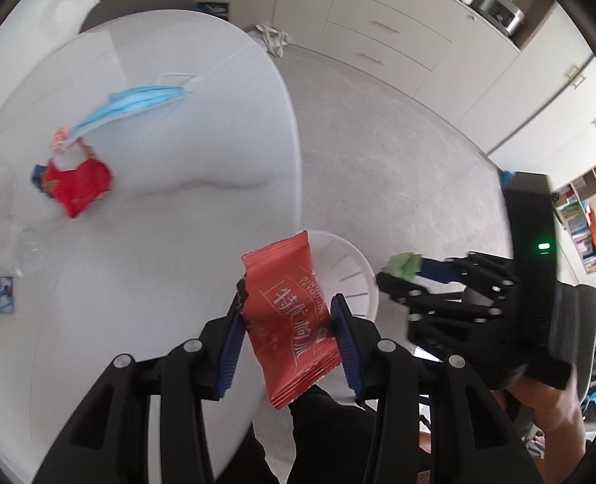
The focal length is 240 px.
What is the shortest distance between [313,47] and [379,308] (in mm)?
1770

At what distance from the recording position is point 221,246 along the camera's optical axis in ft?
0.68

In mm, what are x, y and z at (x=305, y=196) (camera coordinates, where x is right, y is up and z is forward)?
(33, 200, 1064)

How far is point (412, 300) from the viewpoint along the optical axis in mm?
155

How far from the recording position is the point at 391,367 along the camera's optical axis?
0.06m

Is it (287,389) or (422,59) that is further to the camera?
(422,59)

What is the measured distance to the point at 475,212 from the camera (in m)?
1.26

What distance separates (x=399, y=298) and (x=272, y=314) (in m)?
0.11

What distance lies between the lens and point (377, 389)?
2.46 inches

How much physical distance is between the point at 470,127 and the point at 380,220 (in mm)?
1209

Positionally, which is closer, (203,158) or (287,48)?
(203,158)

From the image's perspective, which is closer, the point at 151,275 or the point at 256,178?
the point at 151,275

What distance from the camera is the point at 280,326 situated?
9.9cm

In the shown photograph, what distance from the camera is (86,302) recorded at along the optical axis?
0.17 m

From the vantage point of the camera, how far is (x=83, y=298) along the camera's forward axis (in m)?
0.17

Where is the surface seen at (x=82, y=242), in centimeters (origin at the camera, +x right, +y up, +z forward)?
(-22.7, 0.0, 18.1)

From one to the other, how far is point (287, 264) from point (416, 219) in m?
1.21

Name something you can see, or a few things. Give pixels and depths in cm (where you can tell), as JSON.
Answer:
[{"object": "glossy red snack wrapper", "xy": [290, 318], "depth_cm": 10.0}, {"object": "light blue face mask", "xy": [135, 103], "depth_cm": 19.2}, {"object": "white tabletop", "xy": [183, 232], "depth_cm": 20.4}, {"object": "red torn wrapper", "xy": [79, 184]}]
